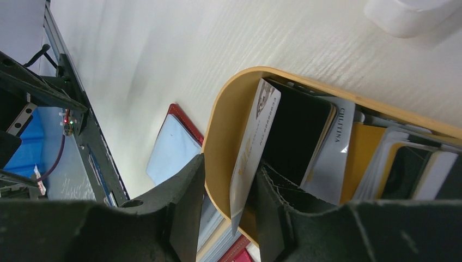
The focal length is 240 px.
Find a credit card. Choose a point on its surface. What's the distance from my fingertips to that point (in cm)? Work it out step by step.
Where the fingertips would meet: at (227, 158), depth: about 15.0 cm
Credit card: at (250, 147), depth: about 14.1 cm
Ahead = object depth - fingertip depth = 14.1 - 15.0 = -0.9 cm
Right of the fingertips: about 1.4 cm
Down from the fingertips: about -0.7 cm
Straight-line distance = sqrt(ahead^2 + right^2 + down^2) = sqrt((-0.9)^2 + 1.4^2 + (-0.7)^2) = 1.8 cm
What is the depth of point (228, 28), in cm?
20.4
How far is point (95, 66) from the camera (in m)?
0.418
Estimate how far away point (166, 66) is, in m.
0.269
